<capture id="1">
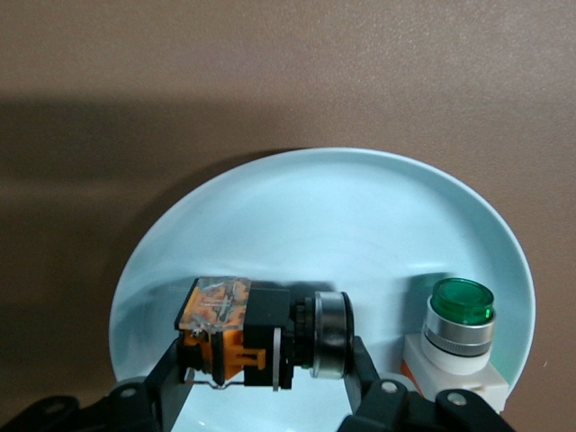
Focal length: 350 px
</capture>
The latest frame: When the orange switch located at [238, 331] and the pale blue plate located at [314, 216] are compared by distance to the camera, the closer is the orange switch.
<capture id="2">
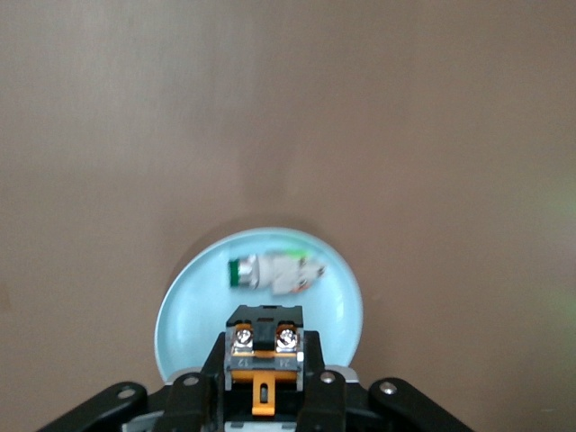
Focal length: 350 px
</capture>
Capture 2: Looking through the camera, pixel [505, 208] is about 38 cm away.
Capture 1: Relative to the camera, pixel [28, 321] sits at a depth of 16 cm.
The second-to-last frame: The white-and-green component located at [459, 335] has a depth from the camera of 14 cm.
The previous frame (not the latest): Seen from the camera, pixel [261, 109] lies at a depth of 13 cm.
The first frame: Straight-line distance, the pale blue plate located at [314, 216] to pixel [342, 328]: 5 cm.
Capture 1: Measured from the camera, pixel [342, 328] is 13 cm away.
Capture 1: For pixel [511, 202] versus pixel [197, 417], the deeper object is pixel [197, 417].
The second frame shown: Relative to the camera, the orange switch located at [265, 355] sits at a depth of 13 cm.
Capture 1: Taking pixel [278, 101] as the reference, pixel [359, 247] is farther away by 2 cm.
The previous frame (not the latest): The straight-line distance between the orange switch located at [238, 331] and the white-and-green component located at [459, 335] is 9 cm.
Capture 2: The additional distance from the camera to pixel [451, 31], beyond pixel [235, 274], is 5 cm.
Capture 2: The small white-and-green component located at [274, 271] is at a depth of 28 cm.
